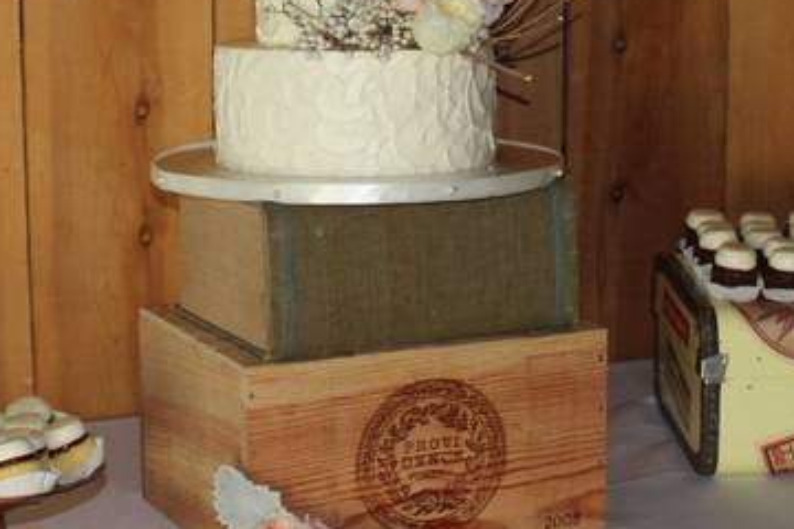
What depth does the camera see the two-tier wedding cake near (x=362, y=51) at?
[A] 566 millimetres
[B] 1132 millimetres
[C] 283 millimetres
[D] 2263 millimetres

[D]

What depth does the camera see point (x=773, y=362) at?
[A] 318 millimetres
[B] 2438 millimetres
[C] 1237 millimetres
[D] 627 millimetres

[B]

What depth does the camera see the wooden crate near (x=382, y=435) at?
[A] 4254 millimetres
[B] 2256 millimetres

[B]

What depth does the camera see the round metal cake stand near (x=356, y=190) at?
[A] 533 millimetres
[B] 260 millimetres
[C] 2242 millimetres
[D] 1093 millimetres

[C]

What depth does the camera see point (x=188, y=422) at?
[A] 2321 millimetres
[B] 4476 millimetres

[A]

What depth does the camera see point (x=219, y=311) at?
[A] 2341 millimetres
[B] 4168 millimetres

[A]

